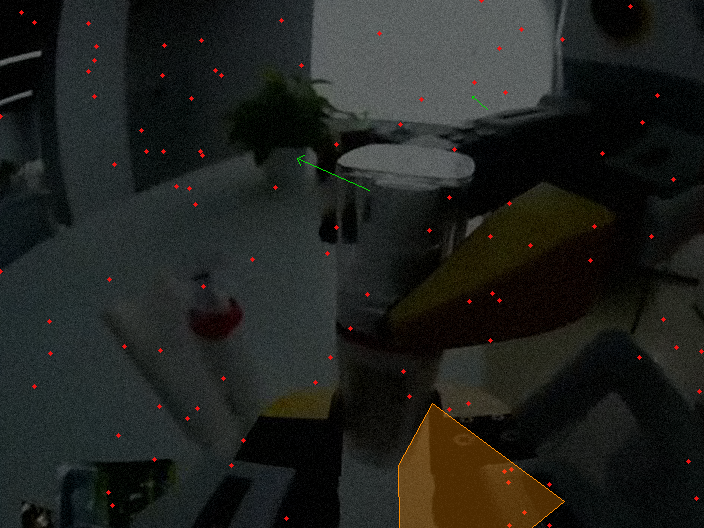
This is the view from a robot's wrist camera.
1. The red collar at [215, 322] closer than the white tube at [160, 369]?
nope
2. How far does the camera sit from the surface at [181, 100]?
2.350m
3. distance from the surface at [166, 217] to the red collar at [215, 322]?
0.694m
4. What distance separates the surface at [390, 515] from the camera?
0.194m
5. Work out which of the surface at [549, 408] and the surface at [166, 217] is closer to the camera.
the surface at [549, 408]
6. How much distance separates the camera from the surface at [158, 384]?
0.168m
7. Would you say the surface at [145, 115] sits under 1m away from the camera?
nope
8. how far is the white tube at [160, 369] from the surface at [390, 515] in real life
0.200m
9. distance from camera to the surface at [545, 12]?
1.297m
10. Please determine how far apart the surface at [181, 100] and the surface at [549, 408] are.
3.201m
